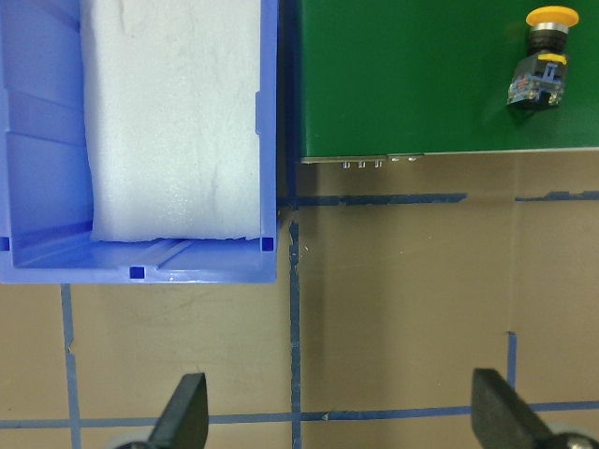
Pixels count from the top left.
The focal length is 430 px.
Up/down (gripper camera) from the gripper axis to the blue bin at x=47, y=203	Up.
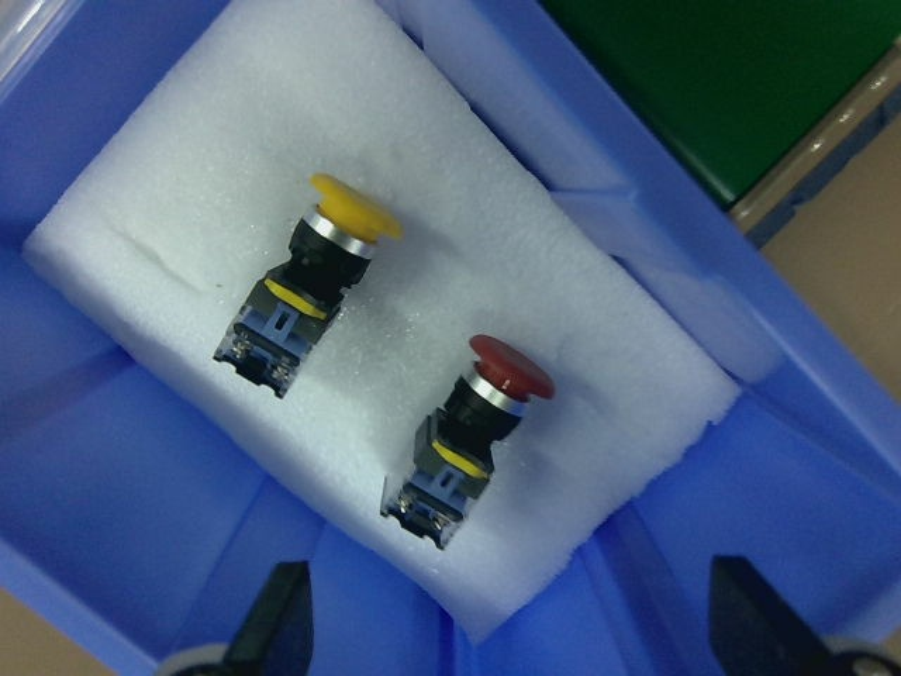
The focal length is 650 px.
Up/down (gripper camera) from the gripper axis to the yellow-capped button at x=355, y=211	Up.
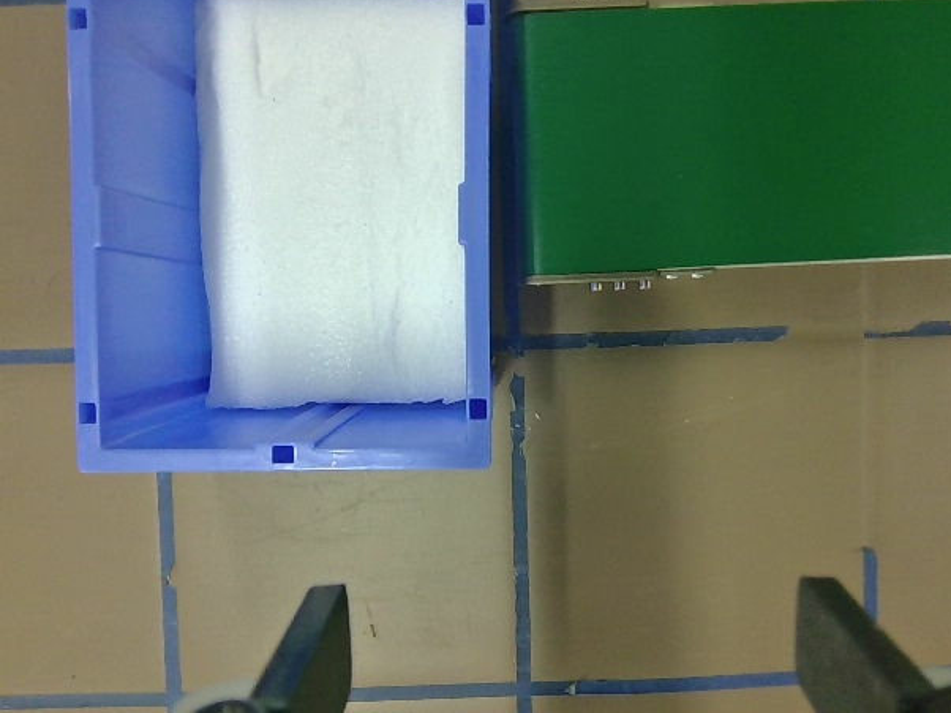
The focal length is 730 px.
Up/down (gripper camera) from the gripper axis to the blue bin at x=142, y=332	Up.
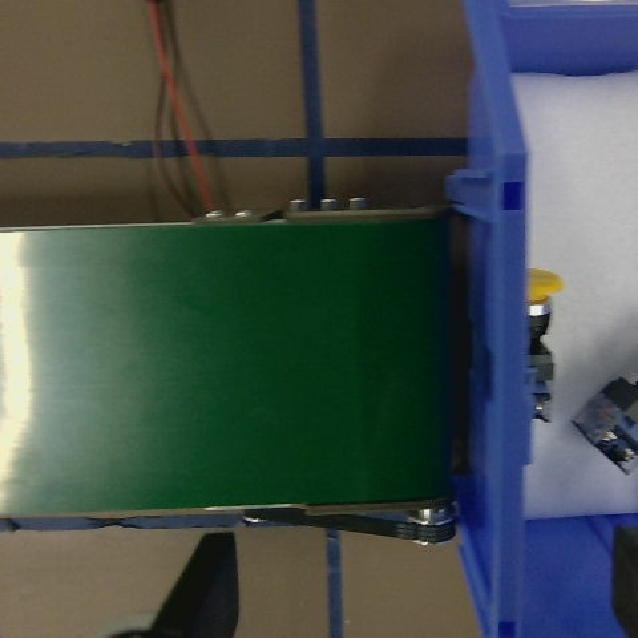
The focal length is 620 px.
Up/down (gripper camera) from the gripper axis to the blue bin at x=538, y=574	Down.
